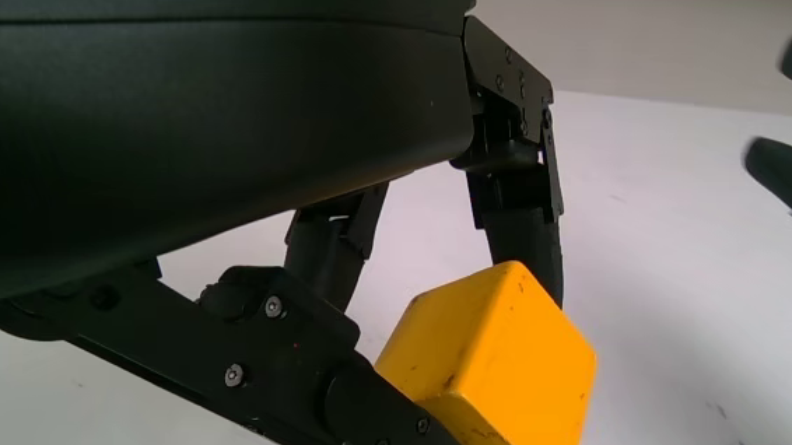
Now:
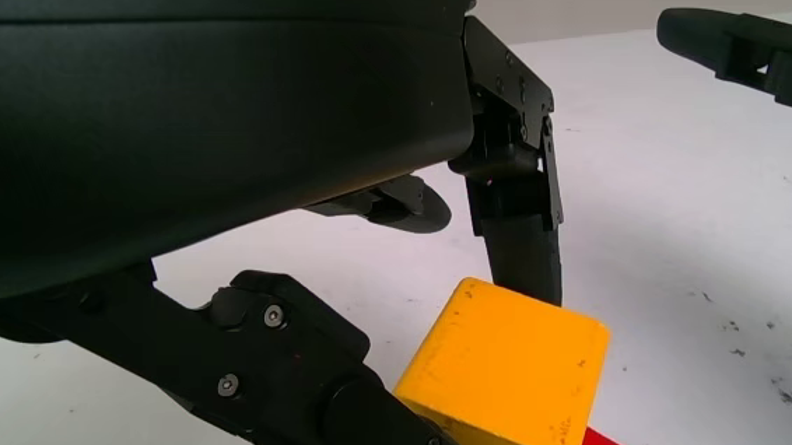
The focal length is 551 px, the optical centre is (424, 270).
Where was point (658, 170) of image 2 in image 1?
[693, 269]
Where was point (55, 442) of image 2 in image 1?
[56, 422]
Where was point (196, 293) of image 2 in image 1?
hidden
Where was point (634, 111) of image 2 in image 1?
[679, 201]
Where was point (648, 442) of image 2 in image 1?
out of view
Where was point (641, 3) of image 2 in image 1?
[703, 91]
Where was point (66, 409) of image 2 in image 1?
[73, 388]
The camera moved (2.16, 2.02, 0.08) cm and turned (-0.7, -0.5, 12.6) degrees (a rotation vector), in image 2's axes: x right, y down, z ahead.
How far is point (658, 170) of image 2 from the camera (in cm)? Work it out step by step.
In image 1: (693, 269)
Lens distortion: small
With the camera's turn undone = (693, 269) rotated by (0.7, 0.5, -12.6) degrees = (692, 203)
Shift in x = 692 - 658 = 34 px
Pixels from centre = 692 - 424 = 268 px
Depth = (focal length · move right - pixels from centre · move ahead) / shift = (551 · 2.16 - 268 · 0.08) / 34 = (1190.16 - 21.44) / 34 = 1168.72 / 34 = 34.4 cm
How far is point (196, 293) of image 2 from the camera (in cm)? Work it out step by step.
In image 1: hidden, so can't triangulate
Depth ≈ 29.8 cm
